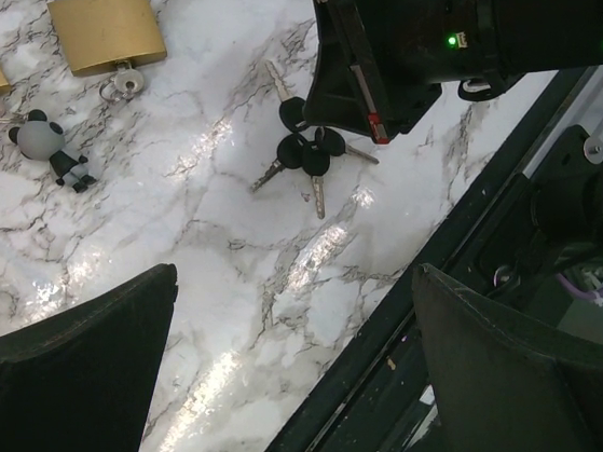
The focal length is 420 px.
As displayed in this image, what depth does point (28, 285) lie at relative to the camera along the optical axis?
286 millimetres

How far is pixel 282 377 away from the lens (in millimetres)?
332

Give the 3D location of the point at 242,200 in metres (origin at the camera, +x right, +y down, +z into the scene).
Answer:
(-0.046, -0.020, 0.332)

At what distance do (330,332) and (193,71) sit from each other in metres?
0.234

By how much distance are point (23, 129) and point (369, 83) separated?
0.729ft

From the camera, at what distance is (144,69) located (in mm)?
317

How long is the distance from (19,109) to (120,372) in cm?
26.4

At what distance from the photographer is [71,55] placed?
290 millimetres

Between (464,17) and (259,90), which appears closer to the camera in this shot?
(464,17)

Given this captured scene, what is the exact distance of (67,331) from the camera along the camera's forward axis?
0.290 ft

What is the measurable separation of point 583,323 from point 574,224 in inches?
5.02

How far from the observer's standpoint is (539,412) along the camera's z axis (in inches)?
2.62

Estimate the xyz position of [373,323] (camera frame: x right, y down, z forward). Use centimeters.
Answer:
(6.2, 8.3, 36.0)

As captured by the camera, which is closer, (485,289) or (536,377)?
(536,377)

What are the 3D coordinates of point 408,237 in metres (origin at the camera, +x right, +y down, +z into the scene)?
(0.095, 0.010, 0.372)

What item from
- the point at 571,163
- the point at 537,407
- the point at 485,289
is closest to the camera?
the point at 537,407

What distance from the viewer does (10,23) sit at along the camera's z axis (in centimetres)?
29.3

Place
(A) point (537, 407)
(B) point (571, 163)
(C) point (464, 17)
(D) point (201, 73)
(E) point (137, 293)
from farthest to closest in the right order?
(B) point (571, 163) > (D) point (201, 73) > (C) point (464, 17) > (E) point (137, 293) > (A) point (537, 407)

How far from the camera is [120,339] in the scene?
0.350 ft

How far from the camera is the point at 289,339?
336 millimetres

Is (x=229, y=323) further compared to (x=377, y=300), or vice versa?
(x=377, y=300)

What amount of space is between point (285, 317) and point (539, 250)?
0.257 metres

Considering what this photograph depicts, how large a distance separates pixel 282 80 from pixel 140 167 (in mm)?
133
